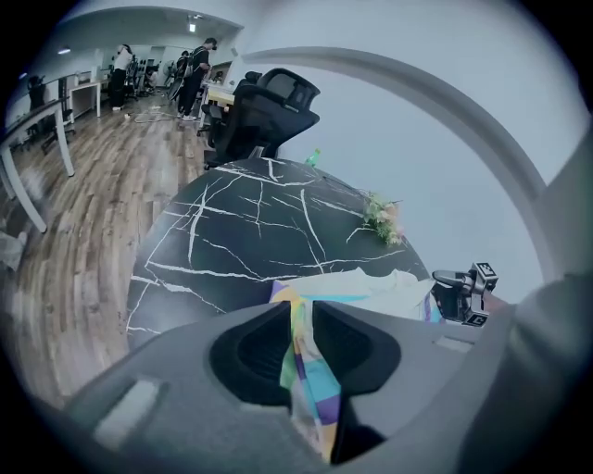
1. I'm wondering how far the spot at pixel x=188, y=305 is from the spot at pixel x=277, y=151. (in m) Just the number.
1.20
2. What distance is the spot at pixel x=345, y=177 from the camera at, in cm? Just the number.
97
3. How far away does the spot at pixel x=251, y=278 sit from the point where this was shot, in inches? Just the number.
6
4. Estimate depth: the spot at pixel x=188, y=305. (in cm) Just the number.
10
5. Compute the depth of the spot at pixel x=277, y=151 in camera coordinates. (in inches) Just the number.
41
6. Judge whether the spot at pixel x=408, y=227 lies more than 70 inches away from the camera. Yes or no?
No
